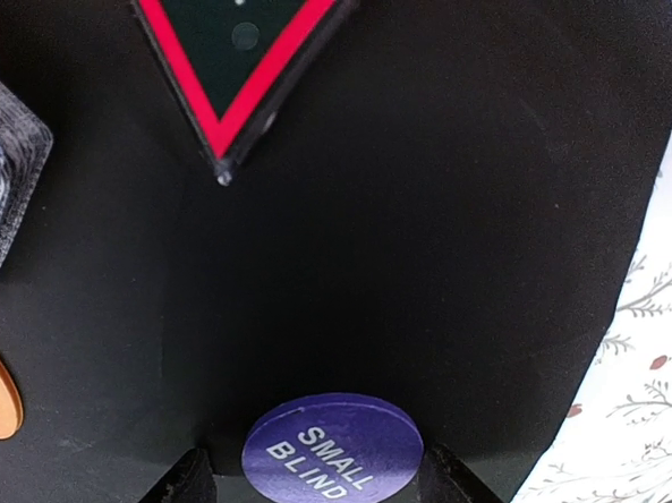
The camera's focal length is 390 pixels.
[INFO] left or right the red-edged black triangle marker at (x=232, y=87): left
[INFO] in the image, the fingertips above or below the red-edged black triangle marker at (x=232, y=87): below
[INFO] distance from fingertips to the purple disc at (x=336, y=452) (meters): 0.012
